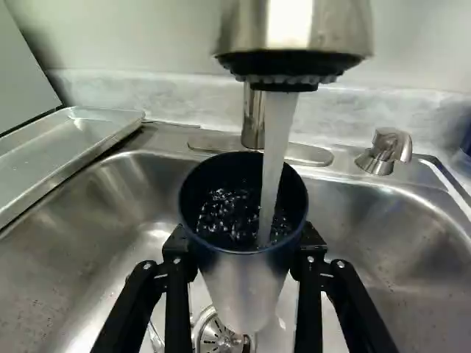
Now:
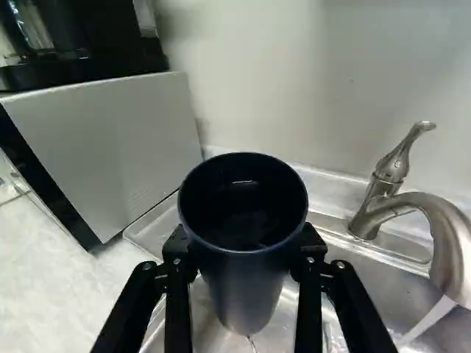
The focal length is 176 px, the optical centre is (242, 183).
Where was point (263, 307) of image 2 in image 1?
moved
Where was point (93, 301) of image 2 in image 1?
out of view
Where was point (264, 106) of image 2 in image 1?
out of view
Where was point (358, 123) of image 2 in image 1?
out of view
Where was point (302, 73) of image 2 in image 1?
out of view
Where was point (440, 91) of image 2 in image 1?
out of view
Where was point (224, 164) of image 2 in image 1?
moved
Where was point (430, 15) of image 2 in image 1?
out of view
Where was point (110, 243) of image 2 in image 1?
out of view
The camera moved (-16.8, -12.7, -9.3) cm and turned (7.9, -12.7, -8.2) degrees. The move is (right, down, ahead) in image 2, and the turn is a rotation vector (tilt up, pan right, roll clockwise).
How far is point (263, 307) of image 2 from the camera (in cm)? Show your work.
In image 1: it moved, so can't triangulate
Depth ≈ 13.8 cm
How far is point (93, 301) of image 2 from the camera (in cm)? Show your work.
In image 1: out of view, so can't triangulate
Depth ≈ 30.5 cm
